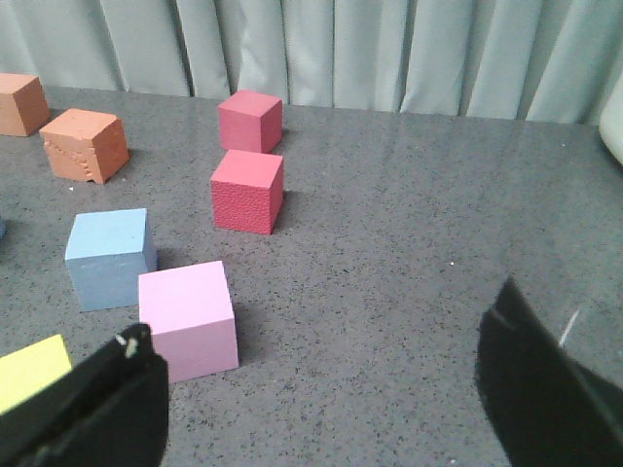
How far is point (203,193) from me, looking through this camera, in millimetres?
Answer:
551
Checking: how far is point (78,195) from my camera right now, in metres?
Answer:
0.539
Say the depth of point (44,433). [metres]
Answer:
0.071
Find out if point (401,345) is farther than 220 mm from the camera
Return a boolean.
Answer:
True
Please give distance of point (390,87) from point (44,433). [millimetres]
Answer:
708
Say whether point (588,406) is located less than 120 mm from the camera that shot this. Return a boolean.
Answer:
True
